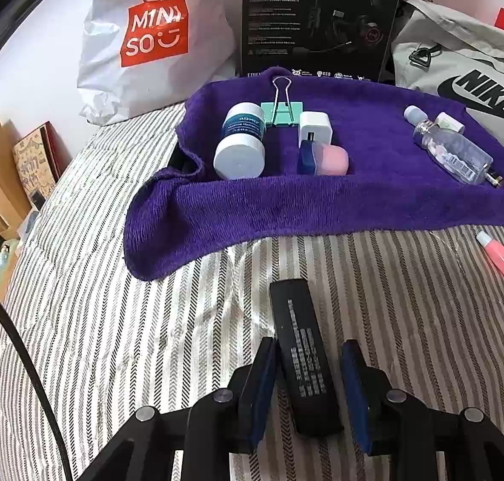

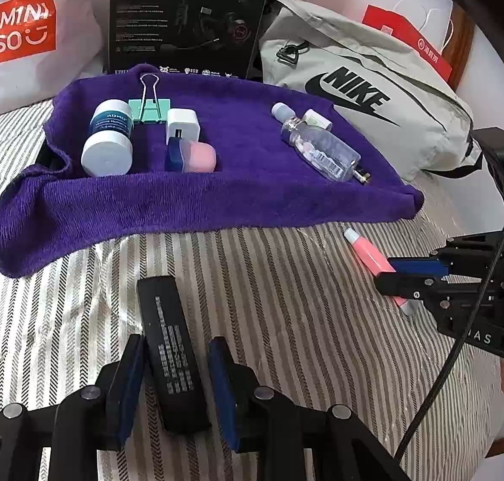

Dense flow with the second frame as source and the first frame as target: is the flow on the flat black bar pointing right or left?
Right

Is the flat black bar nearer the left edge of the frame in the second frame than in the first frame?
Yes

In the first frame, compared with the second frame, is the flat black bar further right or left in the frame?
Right

